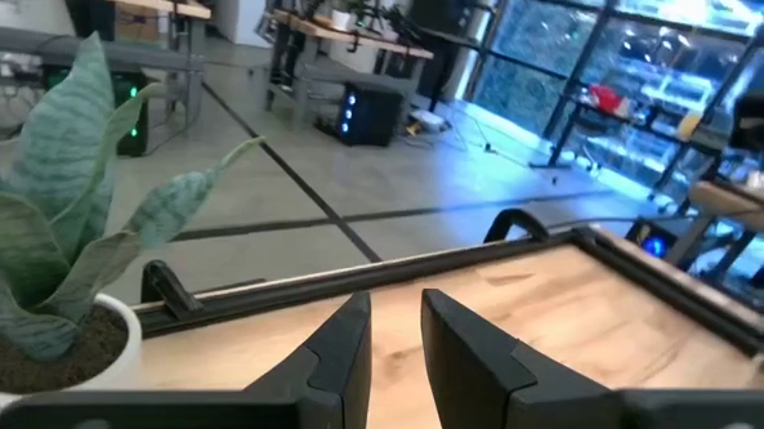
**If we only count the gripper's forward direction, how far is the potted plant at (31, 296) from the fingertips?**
Around 3.5 inches to go.

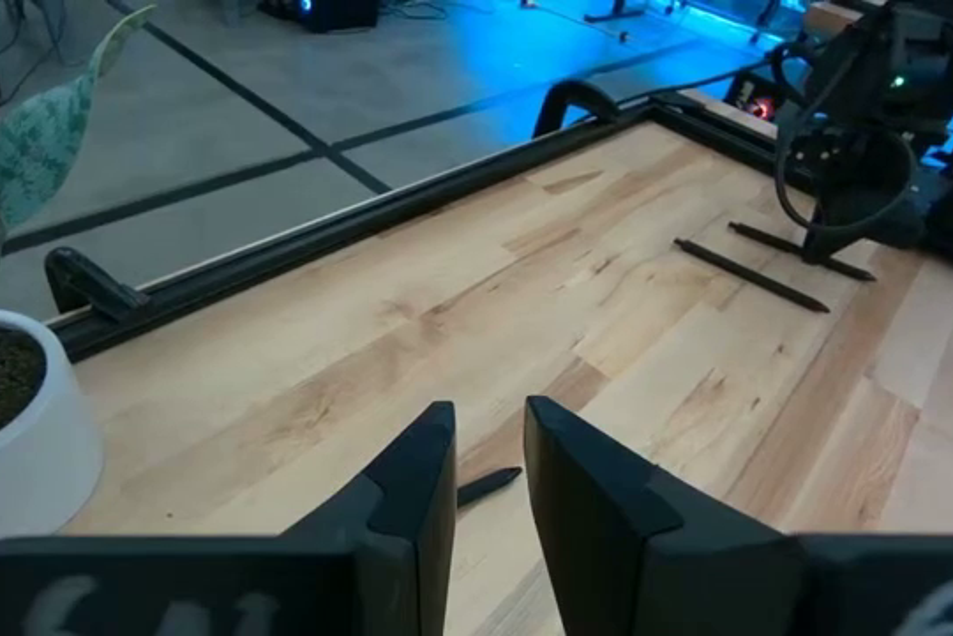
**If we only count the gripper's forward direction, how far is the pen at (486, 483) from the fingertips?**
Around 7.1 inches to go.

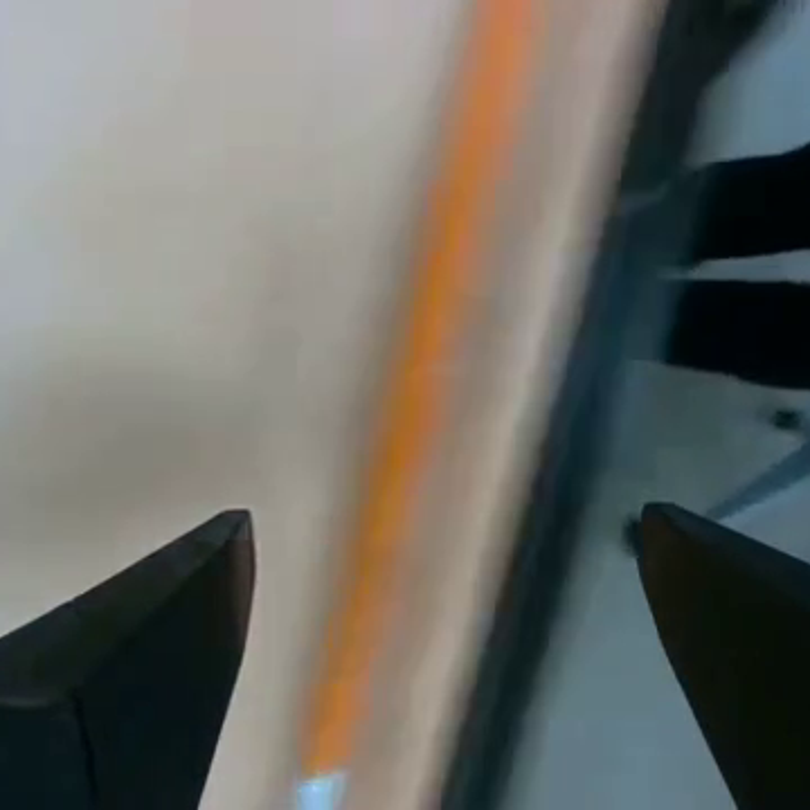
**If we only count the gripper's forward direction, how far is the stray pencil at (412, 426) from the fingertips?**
Around 1.0 inches to go.

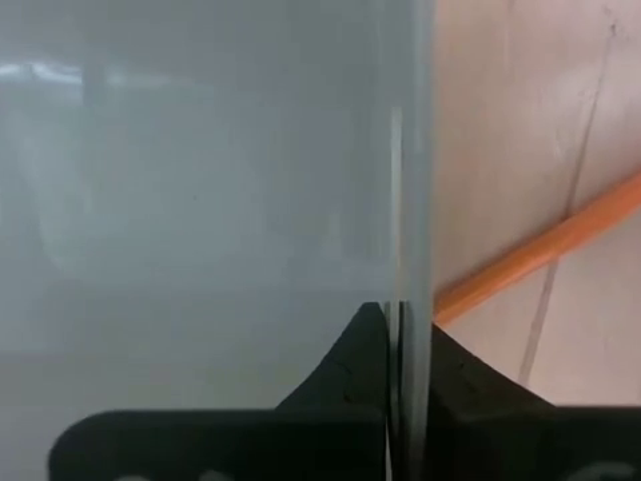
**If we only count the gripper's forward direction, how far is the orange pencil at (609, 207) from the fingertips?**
Around 0.6 inches to go.

